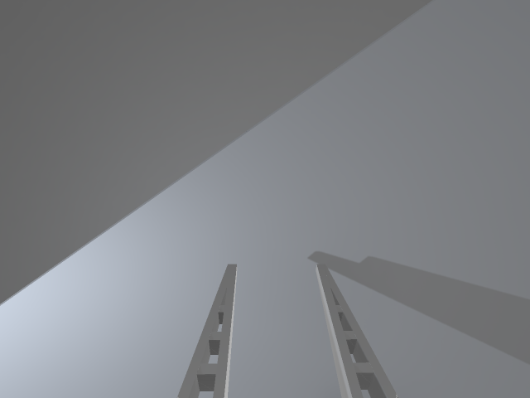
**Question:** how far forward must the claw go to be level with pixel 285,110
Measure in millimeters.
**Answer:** Approximately 69 mm.

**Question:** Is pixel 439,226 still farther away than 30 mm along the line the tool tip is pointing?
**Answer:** No

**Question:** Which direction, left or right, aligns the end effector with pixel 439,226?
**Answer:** I'm going with right.

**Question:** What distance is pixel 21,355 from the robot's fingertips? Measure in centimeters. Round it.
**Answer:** I estimate 18 cm.

